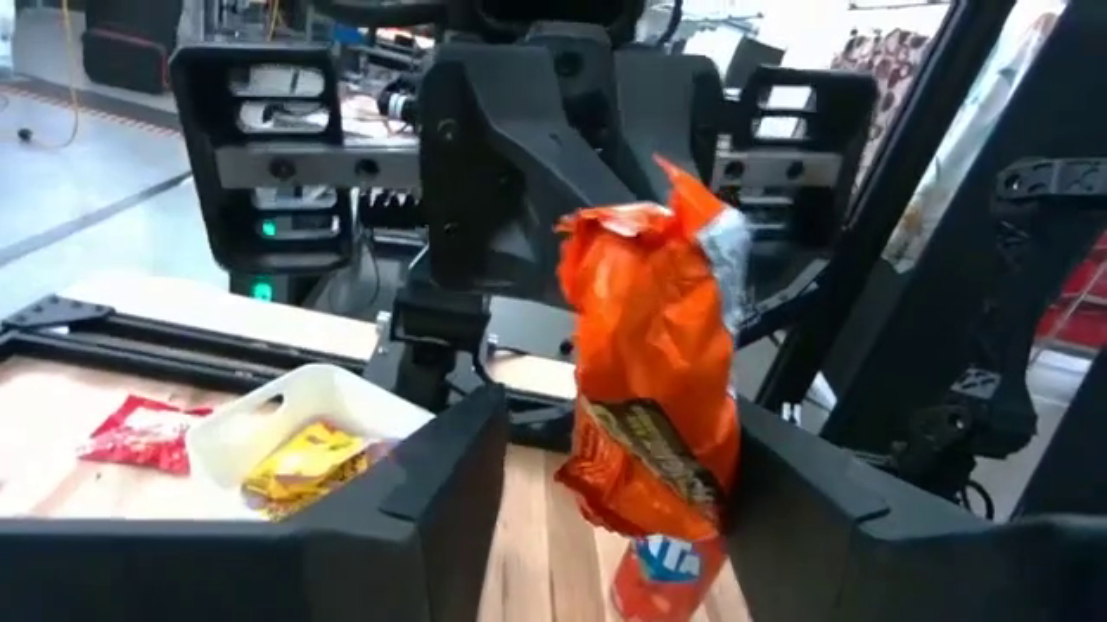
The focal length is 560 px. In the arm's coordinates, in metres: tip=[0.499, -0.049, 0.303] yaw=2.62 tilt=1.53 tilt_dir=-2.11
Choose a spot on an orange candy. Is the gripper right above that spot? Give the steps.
Orange candy: pixel (654, 374)
Where the gripper would land: below the picture
Error right in the picture ≈ -0.004 m
Error up in the picture ≈ -0.032 m (measured parallel to the ground, though from here the point appears above the landing spot)
Picture right, in the arm's axes = (cos(yaw), sin(yaw)) = (cos(2.62), sin(2.62)) = (-0.867, 0.498)
Picture up, in the arm's axes = (-sin(yaw), cos(yaw)) = (-0.498, -0.867)
Move = error right × picture right + error up × picture up = -0.004 × (-0.867, 0.498) + (-0.032) × (-0.498, -0.867) = (0.019, 0.026) m
New position = tip + move = (0.499, -0.049) + (0.019, 0.026) = (0.518, -0.023) m
Distance to move = √(0.019² + 0.026²) = 0.032 m
Lined up (within 0.02 m)? 0.032 ≥ 0.02, so no
